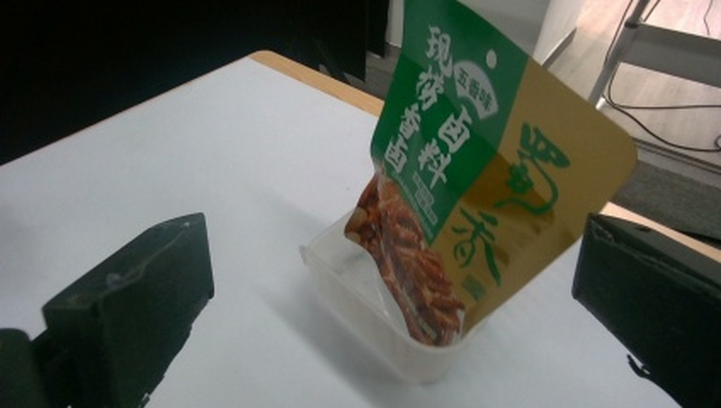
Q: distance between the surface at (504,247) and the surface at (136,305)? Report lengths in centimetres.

Around 17.1 centimetres, point to point.

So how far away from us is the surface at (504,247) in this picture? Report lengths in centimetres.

Estimated at 19.0 centimetres.

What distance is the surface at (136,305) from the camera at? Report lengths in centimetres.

6.1 centimetres.

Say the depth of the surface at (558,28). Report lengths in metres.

About 1.665 metres.

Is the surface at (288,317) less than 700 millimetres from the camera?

yes

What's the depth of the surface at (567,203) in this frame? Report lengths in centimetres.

Roughly 15.4 centimetres.

